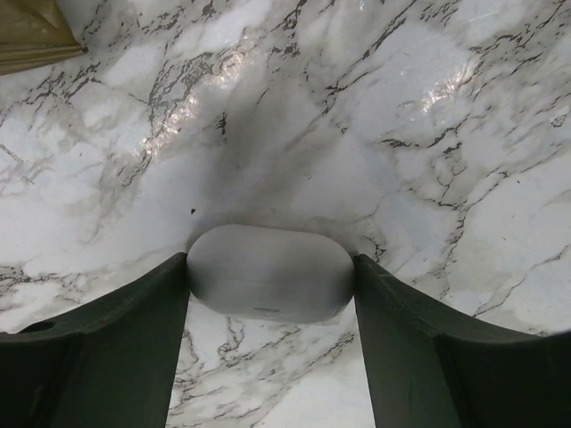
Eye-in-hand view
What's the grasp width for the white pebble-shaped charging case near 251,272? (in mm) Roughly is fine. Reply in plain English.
The white pebble-shaped charging case near 251,272 measures 35mm across.
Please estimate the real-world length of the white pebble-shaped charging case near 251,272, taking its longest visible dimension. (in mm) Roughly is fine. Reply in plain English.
The true length of the white pebble-shaped charging case near 251,272, not its pixel size, is 64mm.
